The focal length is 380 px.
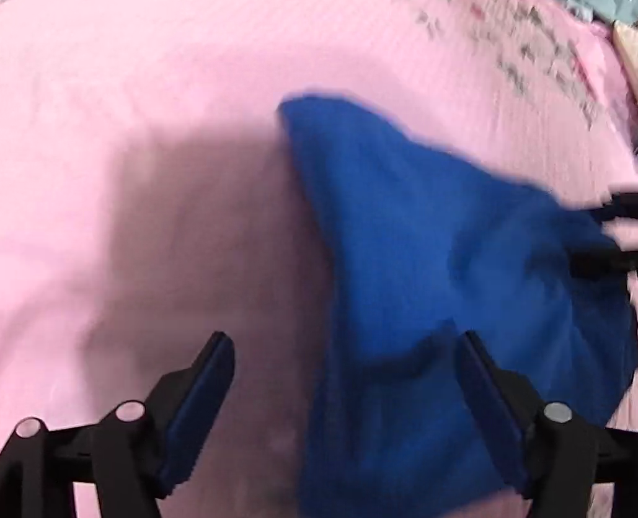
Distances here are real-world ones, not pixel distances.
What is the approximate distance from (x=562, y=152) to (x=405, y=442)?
0.322 metres

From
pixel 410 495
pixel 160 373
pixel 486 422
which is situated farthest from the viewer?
pixel 160 373

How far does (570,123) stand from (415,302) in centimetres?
34.9

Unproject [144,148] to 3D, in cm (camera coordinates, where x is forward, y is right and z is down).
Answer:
(16.6, -8.5, -5.2)

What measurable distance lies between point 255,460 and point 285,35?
237 millimetres

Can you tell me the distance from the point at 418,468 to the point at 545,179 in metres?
0.264

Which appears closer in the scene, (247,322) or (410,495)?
(410,495)

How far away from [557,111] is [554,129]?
3.8 centimetres

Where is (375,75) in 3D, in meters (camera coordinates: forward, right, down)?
(0.233, 0.037, -0.122)

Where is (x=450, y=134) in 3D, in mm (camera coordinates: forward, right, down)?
(245, 91, -86)

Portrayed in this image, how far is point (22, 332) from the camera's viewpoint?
12.5 centimetres

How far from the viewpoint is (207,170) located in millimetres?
175

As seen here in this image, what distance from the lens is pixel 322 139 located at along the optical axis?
0.509ft

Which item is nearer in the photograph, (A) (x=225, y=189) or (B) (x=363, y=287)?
(B) (x=363, y=287)

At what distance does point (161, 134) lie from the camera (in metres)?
0.170

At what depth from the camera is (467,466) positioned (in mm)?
126

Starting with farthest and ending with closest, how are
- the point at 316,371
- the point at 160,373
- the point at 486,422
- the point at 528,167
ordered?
the point at 528,167, the point at 316,371, the point at 160,373, the point at 486,422

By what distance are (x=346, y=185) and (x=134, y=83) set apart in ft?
0.421

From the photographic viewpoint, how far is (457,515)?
0.162 meters

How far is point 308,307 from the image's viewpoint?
0.574 feet

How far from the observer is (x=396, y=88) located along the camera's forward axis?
237 millimetres

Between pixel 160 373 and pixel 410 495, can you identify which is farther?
pixel 160 373

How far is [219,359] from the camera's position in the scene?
10.0 cm
